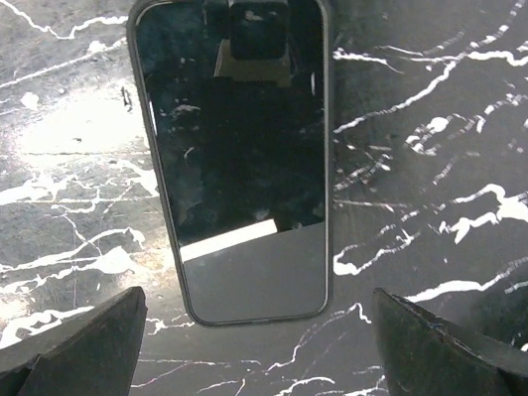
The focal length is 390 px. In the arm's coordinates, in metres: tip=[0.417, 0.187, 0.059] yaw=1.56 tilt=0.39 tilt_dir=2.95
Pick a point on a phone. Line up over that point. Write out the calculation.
Phone: pixel (233, 76)
Where the gripper would land: (250, 242)
Gap right in the picture ≈ -0.005 m
Gap up in the picture ≈ 0.074 m
Picture right, in the arm's axes = (cos(yaw), sin(yaw)) = (cos(1.56), sin(1.56)) = (0.011, 1.000)
Picture up, in the arm's axes = (-sin(yaw), cos(yaw)) = (-1.000, 0.011)
Move = gap right × picture right + gap up × picture up = -0.005 × (0.011, 1.000) + 0.074 × (-1.000, 0.011) = (-0.074, -0.004) m
New position = tip + move = (0.417, 0.187) + (-0.074, -0.004) = (0.343, 0.183) m
Distance to move = √((-0.074)² + (-0.004)²) = 0.074 m
Lined up already (within 0.02 m)? 0.074 ≥ 0.02, so no
